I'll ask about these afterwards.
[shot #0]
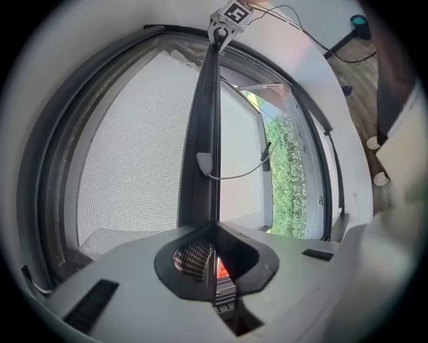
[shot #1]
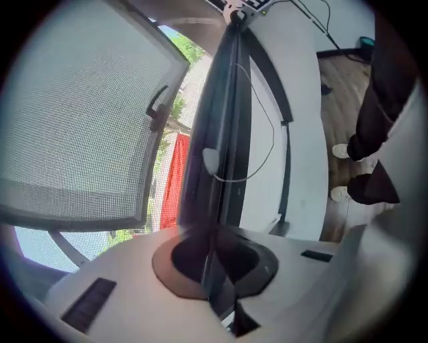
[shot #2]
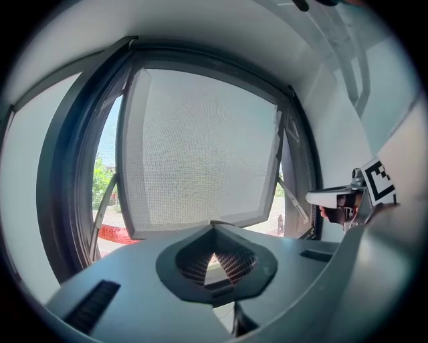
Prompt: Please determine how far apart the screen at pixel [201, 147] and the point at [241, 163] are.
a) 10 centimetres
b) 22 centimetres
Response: b

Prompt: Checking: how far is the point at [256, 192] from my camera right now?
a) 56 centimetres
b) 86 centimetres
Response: a

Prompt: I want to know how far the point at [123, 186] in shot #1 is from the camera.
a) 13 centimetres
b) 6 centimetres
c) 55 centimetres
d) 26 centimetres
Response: d

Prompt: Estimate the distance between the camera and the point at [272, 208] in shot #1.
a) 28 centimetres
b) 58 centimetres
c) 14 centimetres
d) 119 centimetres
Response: b

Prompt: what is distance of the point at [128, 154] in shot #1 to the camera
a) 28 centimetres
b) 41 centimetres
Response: a

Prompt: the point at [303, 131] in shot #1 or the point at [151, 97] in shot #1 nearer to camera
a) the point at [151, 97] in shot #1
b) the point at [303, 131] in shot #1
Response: a

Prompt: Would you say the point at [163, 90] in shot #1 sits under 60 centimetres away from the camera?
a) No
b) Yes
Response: b

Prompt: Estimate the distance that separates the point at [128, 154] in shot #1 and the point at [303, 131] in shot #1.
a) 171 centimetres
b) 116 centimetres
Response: b

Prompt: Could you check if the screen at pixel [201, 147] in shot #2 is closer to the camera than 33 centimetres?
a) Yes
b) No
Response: b

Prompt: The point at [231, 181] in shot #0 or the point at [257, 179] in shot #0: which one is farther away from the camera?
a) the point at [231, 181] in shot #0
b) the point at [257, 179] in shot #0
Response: b

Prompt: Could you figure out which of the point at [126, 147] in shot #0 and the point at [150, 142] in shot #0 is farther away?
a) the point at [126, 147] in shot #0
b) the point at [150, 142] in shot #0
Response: b

